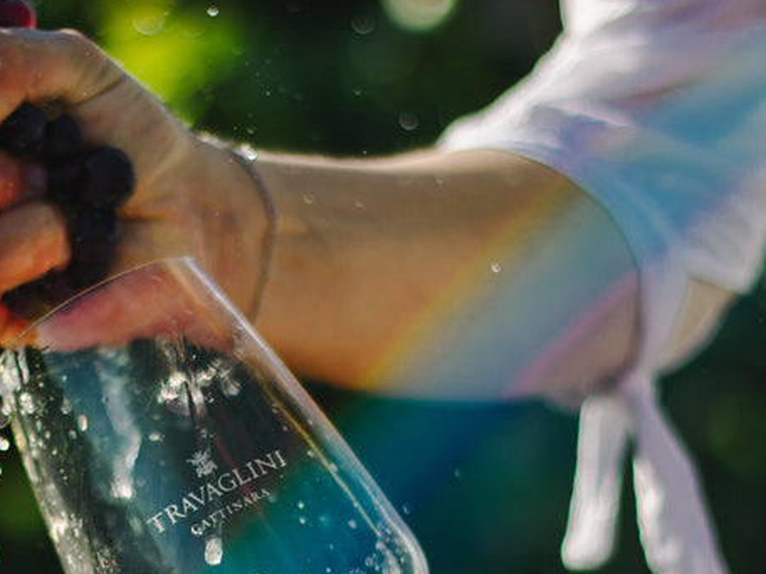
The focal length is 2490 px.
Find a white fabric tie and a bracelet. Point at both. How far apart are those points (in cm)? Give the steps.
White fabric tie: at (659, 526), depth ≈ 74.4 cm
Bracelet: at (271, 217), depth ≈ 64.1 cm
Offset across the image ≈ 14.3 cm
Depth offset = 74.4 - 64.1 = 10.3 cm
Distance = √(offset across the image² + depth offset²) = √(14.3² + 10.3²) = 17.6 cm
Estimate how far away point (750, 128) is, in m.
0.70
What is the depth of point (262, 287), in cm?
65.0
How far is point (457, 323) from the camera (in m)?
0.72
